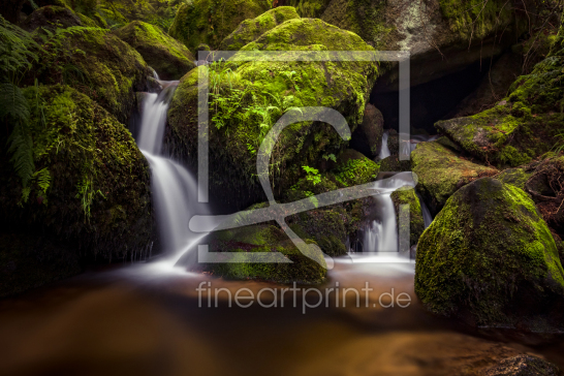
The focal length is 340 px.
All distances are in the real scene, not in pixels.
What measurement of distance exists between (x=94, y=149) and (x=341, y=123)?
147 inches

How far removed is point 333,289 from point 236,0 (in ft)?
31.7

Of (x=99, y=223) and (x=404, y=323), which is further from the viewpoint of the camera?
(x=99, y=223)

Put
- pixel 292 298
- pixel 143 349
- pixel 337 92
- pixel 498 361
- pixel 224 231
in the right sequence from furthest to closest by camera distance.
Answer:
pixel 337 92 → pixel 224 231 → pixel 292 298 → pixel 143 349 → pixel 498 361

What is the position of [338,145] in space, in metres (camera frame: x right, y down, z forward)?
(1.02, -0.77, 5.98)

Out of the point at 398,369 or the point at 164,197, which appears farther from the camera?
the point at 164,197

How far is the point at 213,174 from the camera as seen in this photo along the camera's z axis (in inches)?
205

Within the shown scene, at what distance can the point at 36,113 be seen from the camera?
3.82 m

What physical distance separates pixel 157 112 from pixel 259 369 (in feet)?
16.5

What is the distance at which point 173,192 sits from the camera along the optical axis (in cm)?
520

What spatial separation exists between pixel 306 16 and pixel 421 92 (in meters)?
3.94

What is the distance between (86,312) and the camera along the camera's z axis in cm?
340

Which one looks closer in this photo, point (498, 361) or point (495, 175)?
point (498, 361)

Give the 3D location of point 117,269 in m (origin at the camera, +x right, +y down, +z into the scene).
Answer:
(-2.09, 1.03, 4.48)

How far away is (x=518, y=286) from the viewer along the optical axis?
2.86 meters

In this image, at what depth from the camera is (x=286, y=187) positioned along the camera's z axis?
17.2 feet

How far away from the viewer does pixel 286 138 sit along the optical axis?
16.6ft

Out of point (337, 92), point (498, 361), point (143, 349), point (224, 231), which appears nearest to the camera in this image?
point (498, 361)

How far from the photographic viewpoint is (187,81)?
5.70 metres

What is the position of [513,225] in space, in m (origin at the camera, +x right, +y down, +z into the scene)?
(2.15, 0.35, 2.99)

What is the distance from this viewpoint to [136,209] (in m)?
4.49

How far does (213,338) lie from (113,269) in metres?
2.12

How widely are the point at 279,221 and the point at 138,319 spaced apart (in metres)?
2.14
